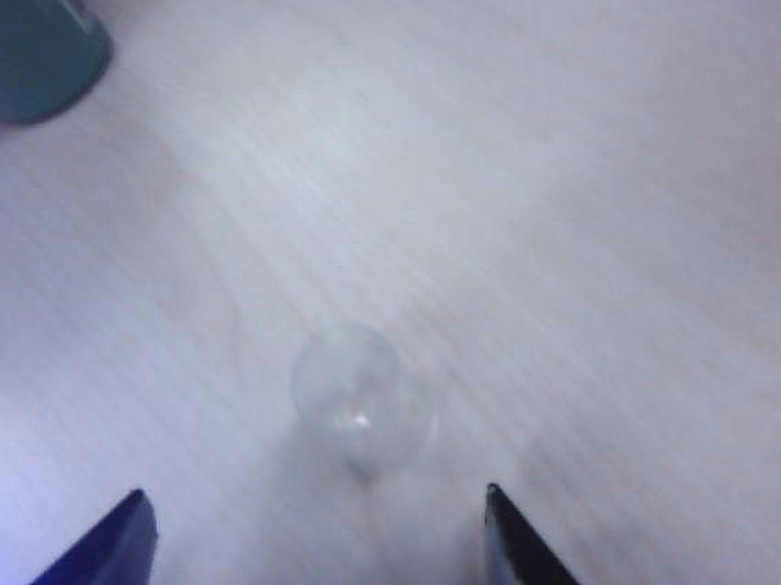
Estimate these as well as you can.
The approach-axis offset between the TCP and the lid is 36 mm.
